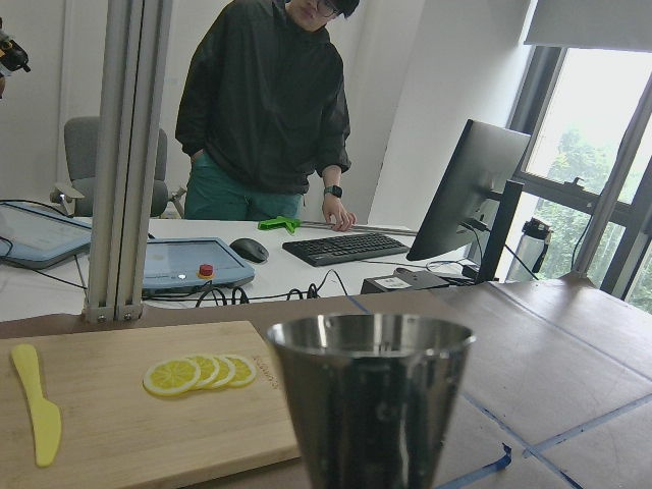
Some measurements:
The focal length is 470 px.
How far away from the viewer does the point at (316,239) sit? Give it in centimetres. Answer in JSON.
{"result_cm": 141.3}

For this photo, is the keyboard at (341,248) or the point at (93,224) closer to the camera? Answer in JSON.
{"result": "point at (93,224)"}

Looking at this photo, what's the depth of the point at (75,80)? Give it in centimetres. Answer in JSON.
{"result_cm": 215.0}

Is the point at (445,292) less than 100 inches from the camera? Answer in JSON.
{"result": true}

